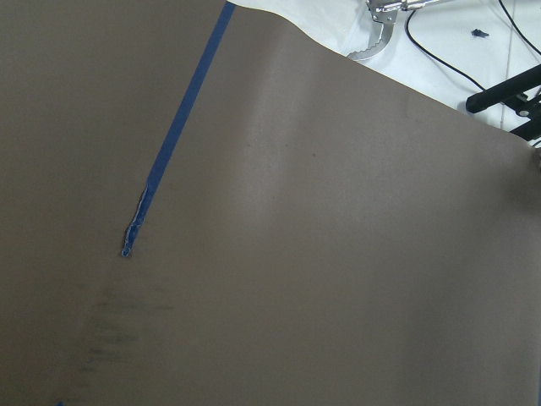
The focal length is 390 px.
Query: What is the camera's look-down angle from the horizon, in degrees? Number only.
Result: 68
